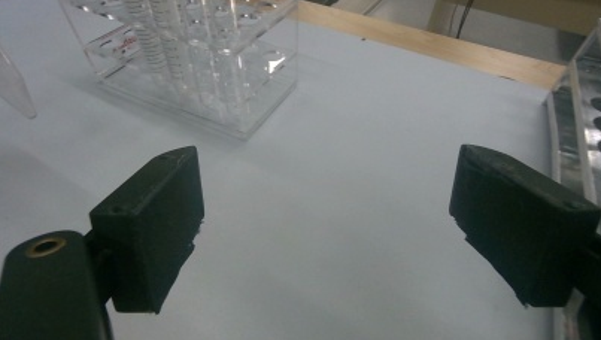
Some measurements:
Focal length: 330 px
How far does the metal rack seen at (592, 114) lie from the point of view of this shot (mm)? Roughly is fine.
201 millimetres.

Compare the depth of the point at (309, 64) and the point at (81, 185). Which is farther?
The point at (309, 64).

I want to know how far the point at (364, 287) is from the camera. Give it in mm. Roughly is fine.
170 millimetres.

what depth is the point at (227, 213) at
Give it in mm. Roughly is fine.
197 millimetres.

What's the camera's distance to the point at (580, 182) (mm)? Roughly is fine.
189 millimetres.

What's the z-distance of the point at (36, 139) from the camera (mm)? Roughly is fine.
234 millimetres.

